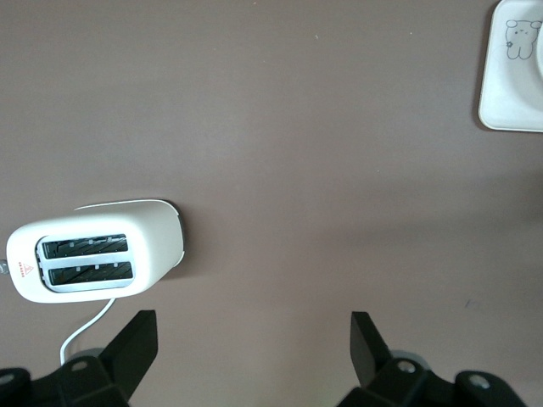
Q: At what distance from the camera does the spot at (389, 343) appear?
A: 64.9 centimeters
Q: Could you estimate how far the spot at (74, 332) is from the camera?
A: 66.5 centimeters
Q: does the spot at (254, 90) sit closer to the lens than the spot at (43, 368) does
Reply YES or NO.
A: YES
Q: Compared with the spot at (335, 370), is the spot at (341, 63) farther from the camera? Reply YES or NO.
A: NO
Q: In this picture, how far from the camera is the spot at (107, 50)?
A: 58.4 centimeters
